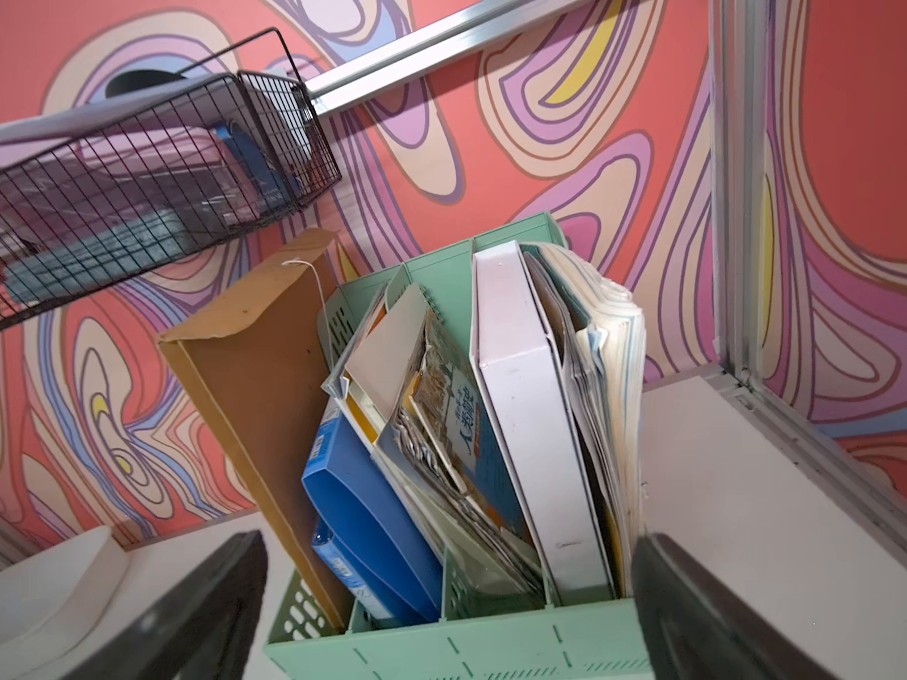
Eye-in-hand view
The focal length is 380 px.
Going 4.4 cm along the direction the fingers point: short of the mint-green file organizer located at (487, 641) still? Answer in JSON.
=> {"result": true}
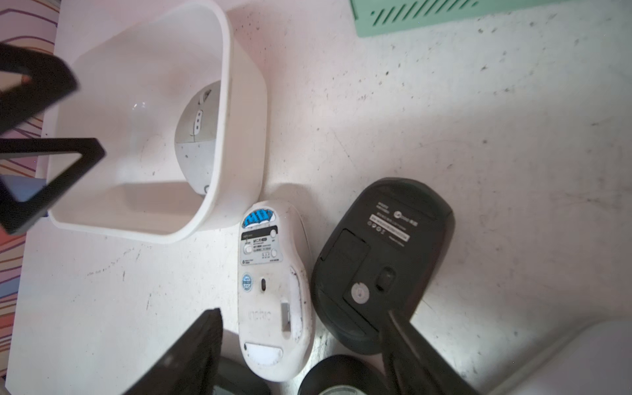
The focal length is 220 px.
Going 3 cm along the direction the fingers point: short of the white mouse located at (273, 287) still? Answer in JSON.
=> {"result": true}
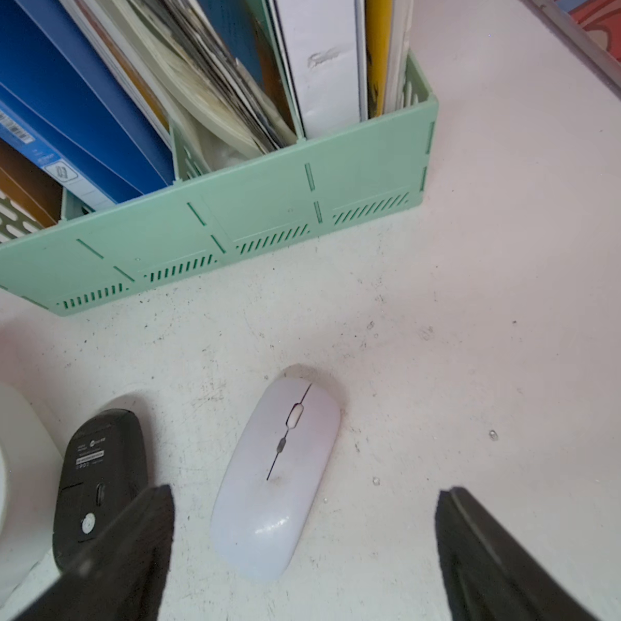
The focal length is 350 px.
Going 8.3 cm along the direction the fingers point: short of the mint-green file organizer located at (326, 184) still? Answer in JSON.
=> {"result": true}
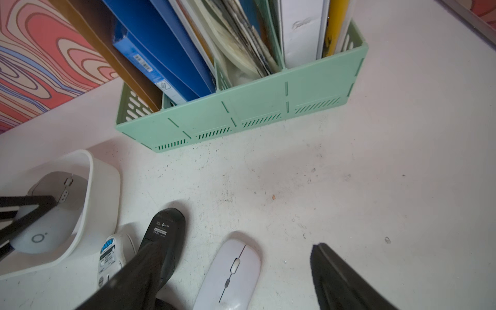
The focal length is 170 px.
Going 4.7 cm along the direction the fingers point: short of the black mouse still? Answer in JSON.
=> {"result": true}
